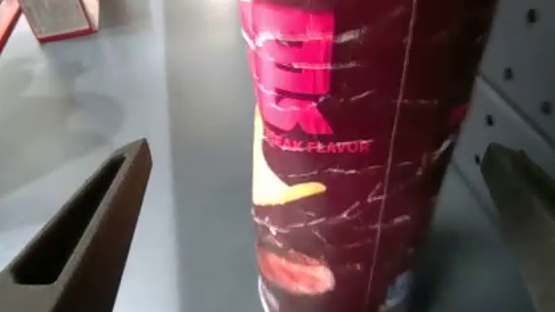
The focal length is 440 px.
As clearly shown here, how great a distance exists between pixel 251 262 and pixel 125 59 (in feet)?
0.78

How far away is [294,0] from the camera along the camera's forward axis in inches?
2.99

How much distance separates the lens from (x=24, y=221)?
24.7 centimetres

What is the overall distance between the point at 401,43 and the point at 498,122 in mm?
149

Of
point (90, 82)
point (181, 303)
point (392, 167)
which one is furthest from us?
point (90, 82)

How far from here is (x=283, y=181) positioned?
10.9 centimetres

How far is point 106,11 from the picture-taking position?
1.434 feet

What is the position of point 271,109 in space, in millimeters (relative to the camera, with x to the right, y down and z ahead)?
(-1, -10, 97)

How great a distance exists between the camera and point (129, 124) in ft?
1.02

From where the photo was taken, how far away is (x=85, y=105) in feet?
1.08

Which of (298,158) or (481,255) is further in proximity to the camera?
(481,255)

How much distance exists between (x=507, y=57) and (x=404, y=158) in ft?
0.40

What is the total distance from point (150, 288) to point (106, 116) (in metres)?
0.15

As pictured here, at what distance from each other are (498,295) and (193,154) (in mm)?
191

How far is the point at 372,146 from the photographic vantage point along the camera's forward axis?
94mm

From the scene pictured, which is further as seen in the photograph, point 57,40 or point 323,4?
point 57,40

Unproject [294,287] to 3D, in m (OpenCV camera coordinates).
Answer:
(0.005, 0.042, 0.138)

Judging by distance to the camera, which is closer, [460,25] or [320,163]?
[460,25]

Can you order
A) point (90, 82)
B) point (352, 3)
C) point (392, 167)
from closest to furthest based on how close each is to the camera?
1. point (352, 3)
2. point (392, 167)
3. point (90, 82)

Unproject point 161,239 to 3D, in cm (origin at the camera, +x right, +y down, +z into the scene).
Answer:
(-6.2, 4.5, 23.3)

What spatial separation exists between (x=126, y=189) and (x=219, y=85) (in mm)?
241

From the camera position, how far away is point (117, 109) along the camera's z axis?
325mm

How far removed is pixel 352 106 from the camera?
8.8 centimetres
